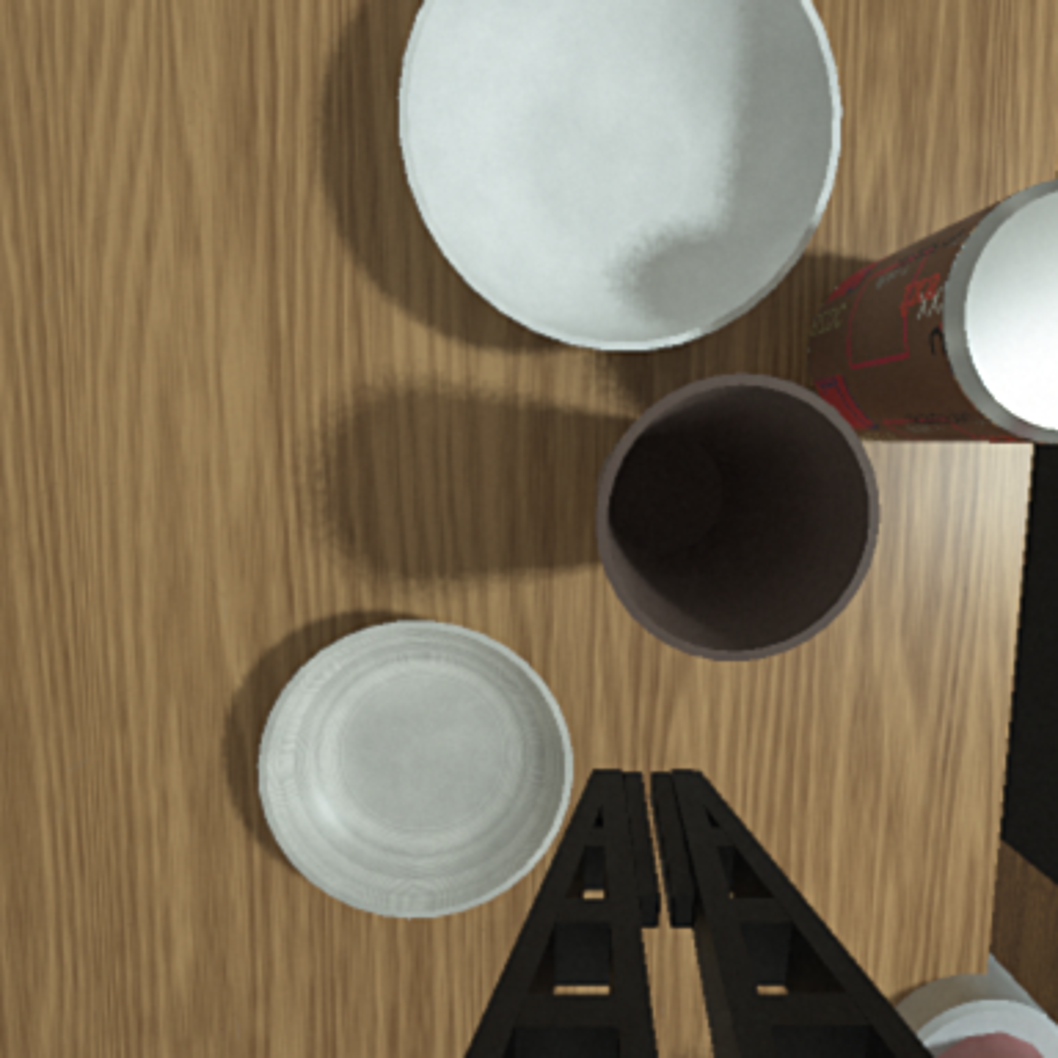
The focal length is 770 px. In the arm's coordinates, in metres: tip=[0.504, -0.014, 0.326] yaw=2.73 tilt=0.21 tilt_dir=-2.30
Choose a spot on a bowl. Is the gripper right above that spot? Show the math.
Bowl: pixel (414, 770)
Going straight down, the gripper lands at: (552, 539)
Offset right in the picture ≈ -0.059 m
Offset up in the picture ≈ -0.098 m
Picture right, in the arm's axes = (cos(yaw), sin(yaw)) = (cos(2.73), sin(2.73)) = (-0.916, 0.400)
Picture up, in the arm's axes = (-sin(yaw), cos(yaw)) = (-0.400, -0.916)
Move = offset right × picture right + offset up × picture up = -0.059 × (-0.916, 0.400) + (-0.098) × (-0.400, -0.916) = (0.093, 0.066) m
Target = tip + move = (0.504, -0.014) + (0.093, 0.066) = (0.597, 0.052) m
Length of the move = √(0.093² + 0.066²) = 0.114 m
Lined up (within 0.02 m)? 0.114 ≥ 0.02, so no
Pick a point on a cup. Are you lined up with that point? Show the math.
Cup: pixel (737, 516)
Going straight down, the gripper lands at: (552, 539)
Offset right in the picture ≈ 0.072 m
Offset up in the picture ≈ 0.012 m
Picture right, in the arm's axes = (cos(yaw), sin(yaw)) = (cos(2.73), sin(2.73)) = (-0.916, 0.400)
Picture up, in the arm's axes = (-sin(yaw), cos(yaw)) = (-0.400, -0.916)
Move = offset right × picture right + offset up × picture up = 0.072 × (-0.916, 0.400) + 0.012 × (-0.400, -0.916) = (-0.071, 0.018) m
Target = tip + move = (0.504, -0.014) + (-0.071, 0.018) = (0.433, 0.004) m
Length of the move = √((-0.071)² + 0.018²) = 0.073 m
Lined up (within 0.02 m)? 0.073 ≥ 0.02, so no
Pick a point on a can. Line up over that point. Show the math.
Can: pixel (1009, 323)
Going straight down, the gripper lands at: (552, 539)
Offset right in the picture ≈ 0.122 m
Offset up in the picture ≈ 0.075 m
Picture right, in the arm's axes = (cos(yaw), sin(yaw)) = (cos(2.73), sin(2.73)) = (-0.916, 0.400)
Picture up, in the arm's axes = (-sin(yaw), cos(yaw)) = (-0.400, -0.916)
Move = offset right × picture right + offset up × picture up = 0.122 × (-0.916, 0.400) + 0.075 × (-0.400, -0.916) = (-0.142, -0.020) m
Target = tip + move = (0.504, -0.014) + (-0.142, -0.020) = (0.362, -0.034) m
Length of the move = √((-0.142)² + (-0.020)²) = 0.143 m
Already lined up (within 0.02 m)? 0.143 ≥ 0.02, so no
